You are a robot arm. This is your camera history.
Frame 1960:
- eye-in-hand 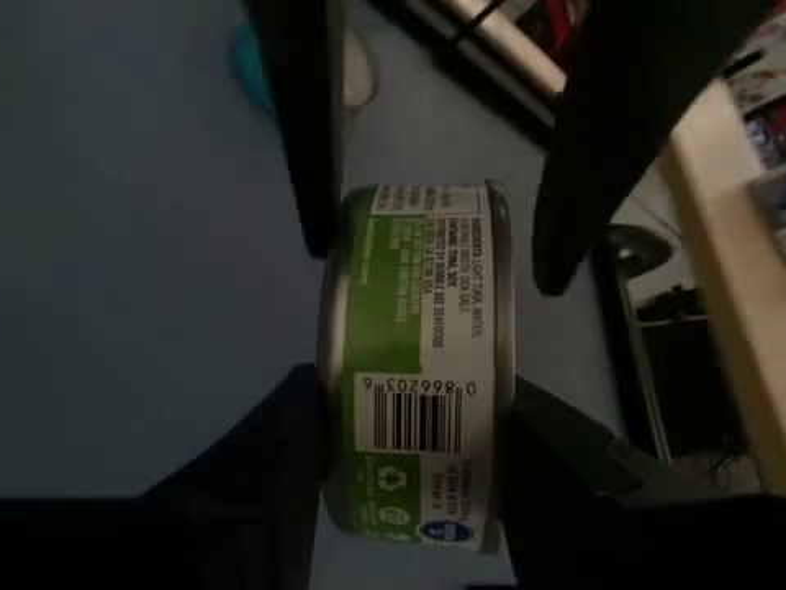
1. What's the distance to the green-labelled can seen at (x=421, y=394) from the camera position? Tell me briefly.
9.2 centimetres, roughly.
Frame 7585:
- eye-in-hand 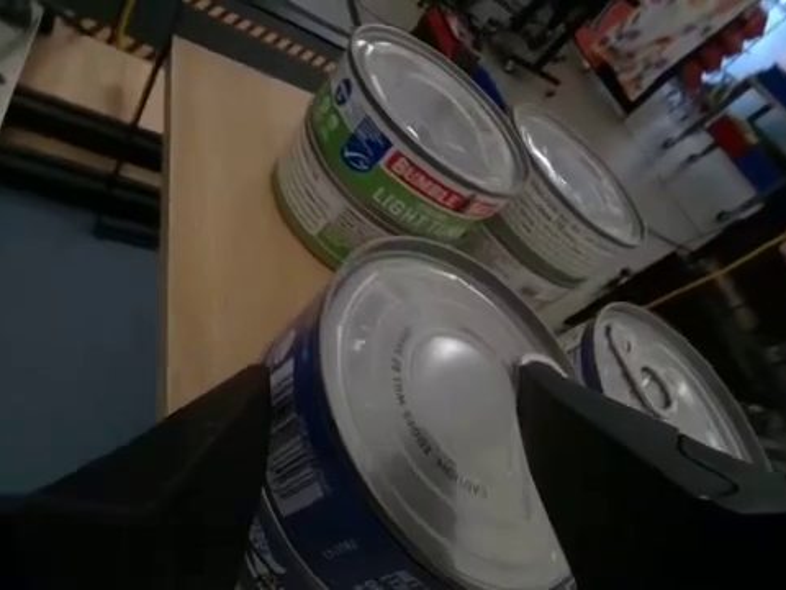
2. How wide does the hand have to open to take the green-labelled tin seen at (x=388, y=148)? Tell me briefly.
Close to 7.7 centimetres.
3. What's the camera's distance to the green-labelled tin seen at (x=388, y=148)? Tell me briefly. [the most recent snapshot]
About 17.4 centimetres.
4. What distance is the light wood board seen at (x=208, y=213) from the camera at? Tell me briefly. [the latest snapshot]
About 19.3 centimetres.
